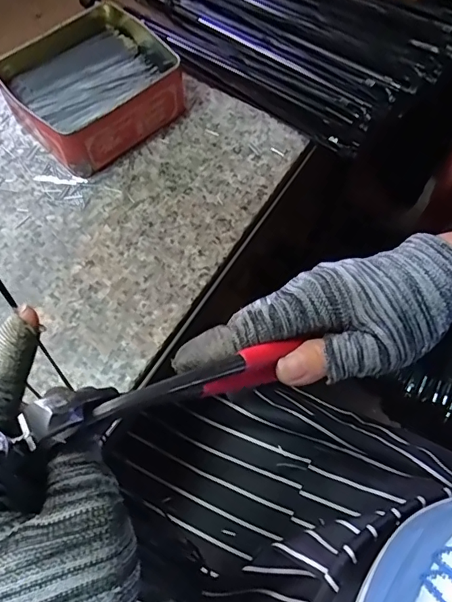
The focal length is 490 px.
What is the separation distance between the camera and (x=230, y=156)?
41.4cm

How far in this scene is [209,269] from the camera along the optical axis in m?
0.37

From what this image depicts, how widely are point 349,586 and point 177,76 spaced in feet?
1.33

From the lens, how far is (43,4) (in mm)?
524

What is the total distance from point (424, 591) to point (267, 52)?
436mm

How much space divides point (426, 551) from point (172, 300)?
0.22m

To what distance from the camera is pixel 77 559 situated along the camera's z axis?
0.16 m

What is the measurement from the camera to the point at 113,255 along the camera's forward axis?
37.3cm

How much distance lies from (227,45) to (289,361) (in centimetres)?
35.6

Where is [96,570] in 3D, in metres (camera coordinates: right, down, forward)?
(-0.043, 0.091, 0.165)

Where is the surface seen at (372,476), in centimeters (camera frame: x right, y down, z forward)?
(13.3, 15.9, 43.7)

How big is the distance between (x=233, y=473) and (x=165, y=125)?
319 millimetres

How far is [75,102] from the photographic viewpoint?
1.296ft

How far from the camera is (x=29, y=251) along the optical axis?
373mm

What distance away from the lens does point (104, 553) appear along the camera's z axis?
167 mm

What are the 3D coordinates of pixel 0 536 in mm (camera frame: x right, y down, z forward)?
(-74, 78, 164)

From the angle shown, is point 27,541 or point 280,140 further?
point 280,140

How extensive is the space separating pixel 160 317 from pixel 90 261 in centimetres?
7.1

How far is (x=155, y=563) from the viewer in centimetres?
43.5

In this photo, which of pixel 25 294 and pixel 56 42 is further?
pixel 56 42

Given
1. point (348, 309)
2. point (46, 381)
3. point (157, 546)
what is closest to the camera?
point (348, 309)

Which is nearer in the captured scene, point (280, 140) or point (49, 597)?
point (49, 597)

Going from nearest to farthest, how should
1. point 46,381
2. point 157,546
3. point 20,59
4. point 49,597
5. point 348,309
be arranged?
point 49,597, point 348,309, point 46,381, point 20,59, point 157,546
